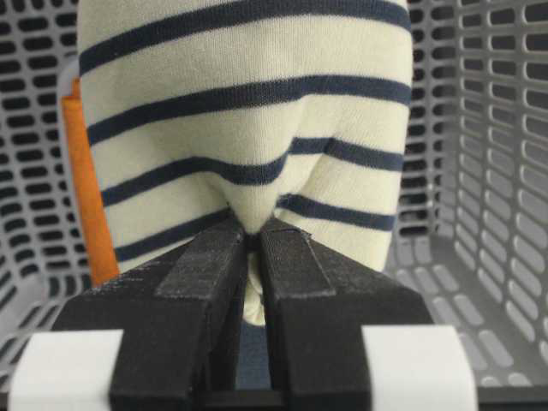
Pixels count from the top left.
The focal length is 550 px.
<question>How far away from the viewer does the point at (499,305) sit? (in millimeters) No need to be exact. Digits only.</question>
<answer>373</answer>
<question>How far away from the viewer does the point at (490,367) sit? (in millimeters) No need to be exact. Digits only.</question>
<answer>338</answer>
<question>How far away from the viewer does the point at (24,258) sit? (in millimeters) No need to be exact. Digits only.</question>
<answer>467</answer>
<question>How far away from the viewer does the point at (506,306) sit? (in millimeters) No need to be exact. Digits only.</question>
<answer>359</answer>
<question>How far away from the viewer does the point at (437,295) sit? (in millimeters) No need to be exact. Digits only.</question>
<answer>409</answer>
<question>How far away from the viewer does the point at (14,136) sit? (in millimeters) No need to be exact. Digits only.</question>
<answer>431</answer>
